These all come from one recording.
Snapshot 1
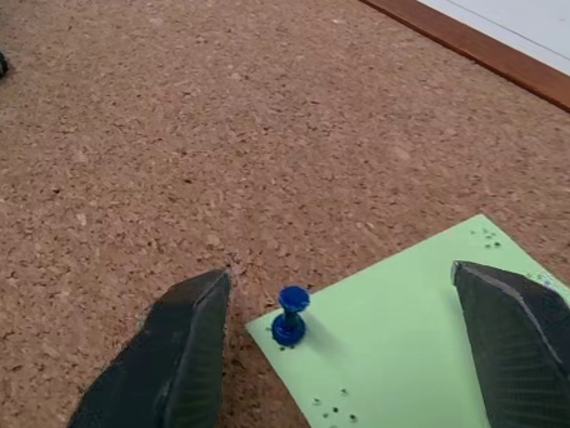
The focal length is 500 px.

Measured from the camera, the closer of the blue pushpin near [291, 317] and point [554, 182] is the blue pushpin near [291, 317].
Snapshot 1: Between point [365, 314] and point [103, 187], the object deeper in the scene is point [103, 187].
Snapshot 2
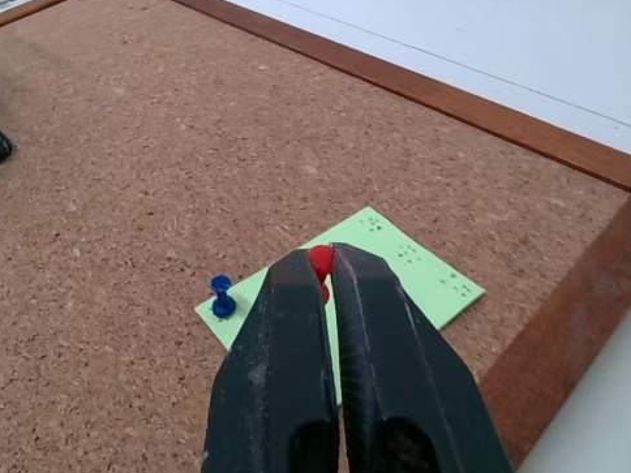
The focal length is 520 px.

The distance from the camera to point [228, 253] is 17.6cm.
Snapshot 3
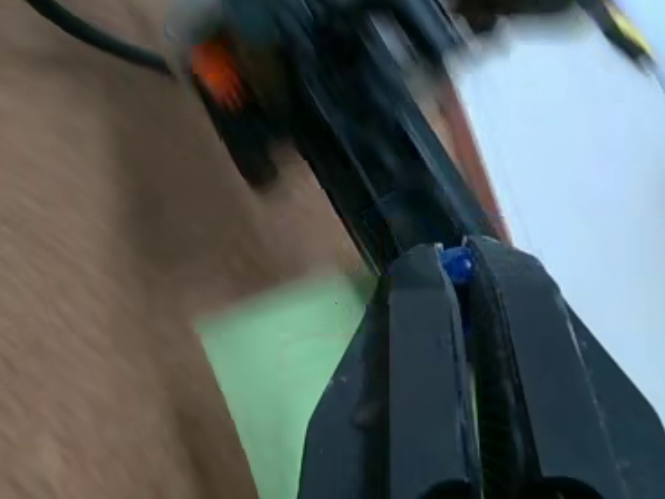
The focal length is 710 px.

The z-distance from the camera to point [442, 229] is 14.2cm.
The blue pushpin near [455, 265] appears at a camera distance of 8.9cm.
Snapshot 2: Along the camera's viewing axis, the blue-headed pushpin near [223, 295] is 15.2cm out.
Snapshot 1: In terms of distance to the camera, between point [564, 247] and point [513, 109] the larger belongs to point [513, 109].
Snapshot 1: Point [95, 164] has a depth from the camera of 14.4cm.
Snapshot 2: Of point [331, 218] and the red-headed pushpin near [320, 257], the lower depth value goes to the red-headed pushpin near [320, 257].
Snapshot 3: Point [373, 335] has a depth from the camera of 7.6cm.
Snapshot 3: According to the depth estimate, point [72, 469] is 16.1cm from the camera.
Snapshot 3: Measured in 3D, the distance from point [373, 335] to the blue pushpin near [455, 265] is 1.8cm.
